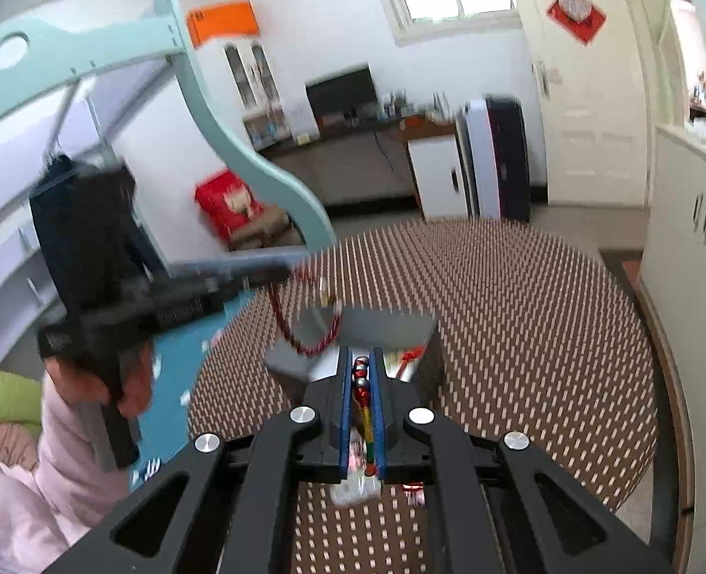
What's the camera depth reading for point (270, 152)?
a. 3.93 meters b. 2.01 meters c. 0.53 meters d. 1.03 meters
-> b. 2.01 meters
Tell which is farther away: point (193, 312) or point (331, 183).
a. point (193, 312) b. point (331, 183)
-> b. point (331, 183)
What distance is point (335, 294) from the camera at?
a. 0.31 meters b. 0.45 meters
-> b. 0.45 meters
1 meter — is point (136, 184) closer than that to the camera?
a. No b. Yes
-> a. No
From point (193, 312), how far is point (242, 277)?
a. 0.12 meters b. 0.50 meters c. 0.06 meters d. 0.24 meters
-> c. 0.06 meters
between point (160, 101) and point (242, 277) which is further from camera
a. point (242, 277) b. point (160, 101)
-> b. point (160, 101)
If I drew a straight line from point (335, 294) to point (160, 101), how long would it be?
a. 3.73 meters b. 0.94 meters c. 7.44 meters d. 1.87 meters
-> d. 1.87 meters
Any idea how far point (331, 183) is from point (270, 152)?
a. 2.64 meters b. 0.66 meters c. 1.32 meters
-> b. 0.66 meters
